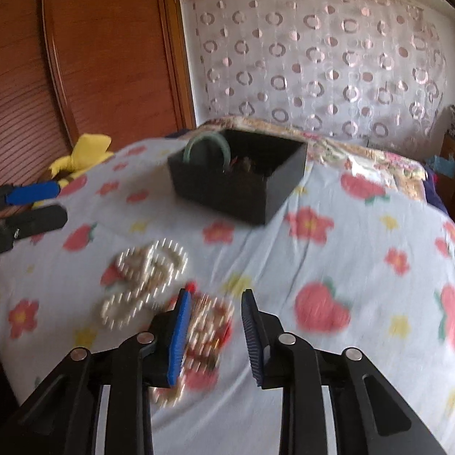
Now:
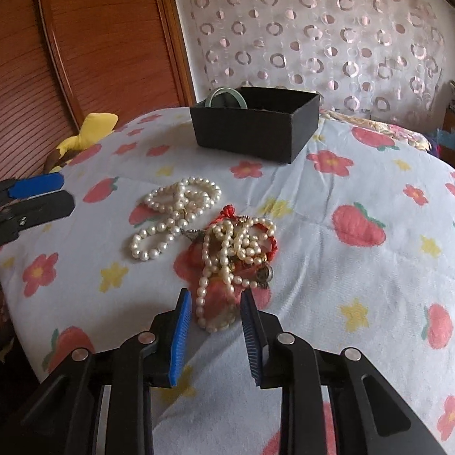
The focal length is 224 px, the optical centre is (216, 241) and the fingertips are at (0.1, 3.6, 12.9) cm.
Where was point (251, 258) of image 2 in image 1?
[202, 347]
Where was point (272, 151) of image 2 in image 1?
[247, 213]
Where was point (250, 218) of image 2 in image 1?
[210, 298]
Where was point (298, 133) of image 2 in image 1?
[274, 195]
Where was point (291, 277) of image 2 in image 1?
[240, 363]
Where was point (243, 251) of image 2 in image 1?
[196, 336]
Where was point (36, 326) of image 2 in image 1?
[21, 370]
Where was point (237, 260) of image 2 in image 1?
[189, 347]
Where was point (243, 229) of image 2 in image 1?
[201, 311]
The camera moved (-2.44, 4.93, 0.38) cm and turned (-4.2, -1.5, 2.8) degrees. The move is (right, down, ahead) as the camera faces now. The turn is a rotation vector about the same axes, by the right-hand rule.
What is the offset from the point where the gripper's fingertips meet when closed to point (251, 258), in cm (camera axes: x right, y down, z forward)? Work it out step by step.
Same point in image 1: (202, 347)
Lens distortion: too large to triangulate
Estimated depth ~ 13.9 cm
Right of the camera = (x - centre x) * depth / focal length = (251 - 216) * 13.9 / 224 = 2.2 cm
Down from the camera = (y - centre y) * depth / focal length = (258 - 241) * 13.9 / 224 = 1.1 cm
From the fingertips = (right, down, depth) - fingertips = (2.2, 1.1, 13.9) - (0.1, 3.6, 12.9) = (2.1, -2.5, 1.0) cm
Between the fingers? no
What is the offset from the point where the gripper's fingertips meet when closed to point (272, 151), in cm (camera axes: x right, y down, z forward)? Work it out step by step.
Same point in image 1: (247, 213)
Lens distortion: too large to triangulate
Estimated depth ~ 21.7 cm
Right of the camera ~ 6.0 cm
Down from the camera ~ -9.5 cm
From the fingertips = (right, down, depth) - fingertips = (6.0, -9.5, 21.7) - (0.1, 3.6, 12.9) = (5.9, -13.1, 8.8) cm
Between the fingers? no
